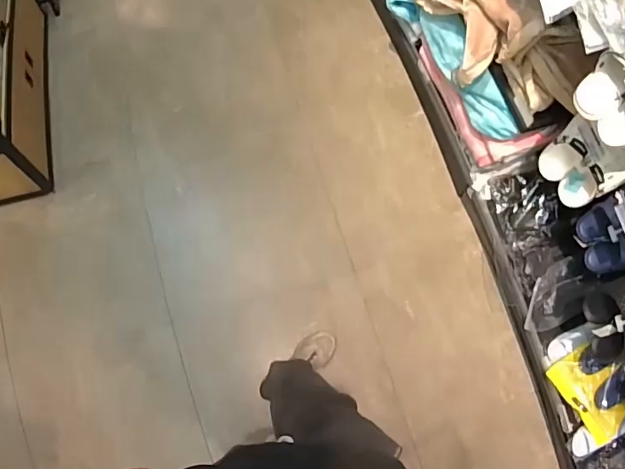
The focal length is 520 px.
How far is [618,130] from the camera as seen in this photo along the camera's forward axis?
944 mm

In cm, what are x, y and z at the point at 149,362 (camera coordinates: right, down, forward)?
(-50.3, 41.5, 155.6)

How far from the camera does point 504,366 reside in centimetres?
161.0

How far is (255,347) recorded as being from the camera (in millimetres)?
1622

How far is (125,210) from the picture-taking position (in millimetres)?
1689

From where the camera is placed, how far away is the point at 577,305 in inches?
56.65

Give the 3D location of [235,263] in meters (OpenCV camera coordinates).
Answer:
(-0.244, 0.097, 1.670)

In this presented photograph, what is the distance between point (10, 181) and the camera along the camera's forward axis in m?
1.477

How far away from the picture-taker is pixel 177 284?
164.8cm

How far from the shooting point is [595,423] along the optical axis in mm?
1383

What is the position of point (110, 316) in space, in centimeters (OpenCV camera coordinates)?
(-64.0, 28.0, 157.6)

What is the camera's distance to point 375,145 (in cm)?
179.4
